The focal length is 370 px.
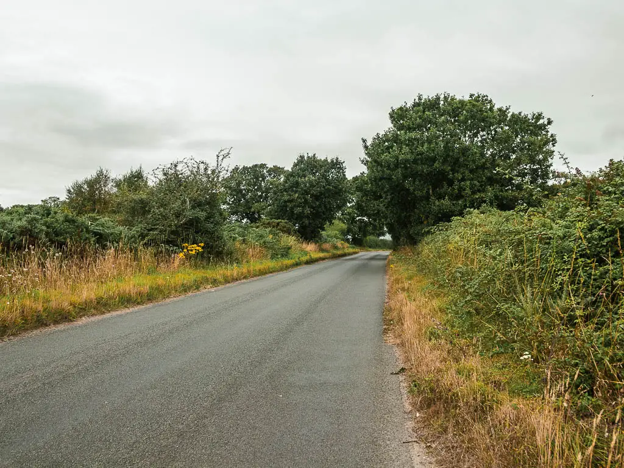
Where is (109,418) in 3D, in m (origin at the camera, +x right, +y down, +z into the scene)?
(-1.66, 1.51, 2.99)

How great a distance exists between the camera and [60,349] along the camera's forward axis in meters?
4.74

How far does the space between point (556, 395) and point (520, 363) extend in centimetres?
73

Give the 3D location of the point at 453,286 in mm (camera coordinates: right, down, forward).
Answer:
(2581, 949, 6656)

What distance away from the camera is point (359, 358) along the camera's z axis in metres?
4.70

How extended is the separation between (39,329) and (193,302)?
10.1 ft

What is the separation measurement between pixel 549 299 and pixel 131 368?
4.68 meters

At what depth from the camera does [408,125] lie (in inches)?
789

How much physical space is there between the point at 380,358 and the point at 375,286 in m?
7.38

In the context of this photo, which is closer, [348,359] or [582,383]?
[582,383]

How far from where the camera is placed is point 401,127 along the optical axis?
21.1m

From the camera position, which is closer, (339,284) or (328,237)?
(339,284)

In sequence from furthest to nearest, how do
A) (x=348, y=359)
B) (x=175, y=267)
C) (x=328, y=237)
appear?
(x=328, y=237), (x=175, y=267), (x=348, y=359)

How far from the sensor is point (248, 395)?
349 centimetres

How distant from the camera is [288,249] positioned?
2334 cm

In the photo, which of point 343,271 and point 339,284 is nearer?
point 339,284

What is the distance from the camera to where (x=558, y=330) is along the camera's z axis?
3432 millimetres

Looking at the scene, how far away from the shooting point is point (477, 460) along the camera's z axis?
2.39 meters

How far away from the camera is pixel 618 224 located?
3926mm

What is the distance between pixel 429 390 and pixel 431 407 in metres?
0.22

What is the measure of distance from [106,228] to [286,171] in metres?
23.1

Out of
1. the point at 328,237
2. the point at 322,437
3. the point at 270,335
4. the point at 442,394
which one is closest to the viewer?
the point at 322,437

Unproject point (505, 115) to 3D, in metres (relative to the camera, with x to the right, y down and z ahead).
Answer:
(11.55, -7.07, 21.81)
